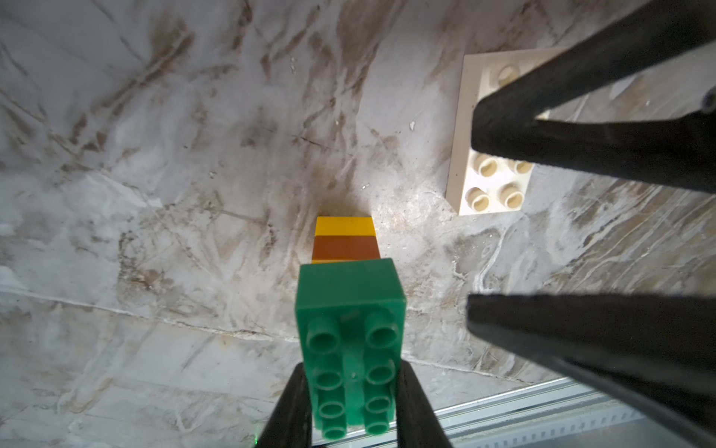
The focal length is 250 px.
Please work out how wide the green brick at (349, 296) is. Measure in centimeters.
2.9 cm.

How far does the white studded lego brick at (490, 70) lie from the point of view of this shot? Measure in centimeters.
9.6 cm.

Estimate the physical length of the green brick at (349, 296) from the picture. Measure in centimeters.
5.9 cm.

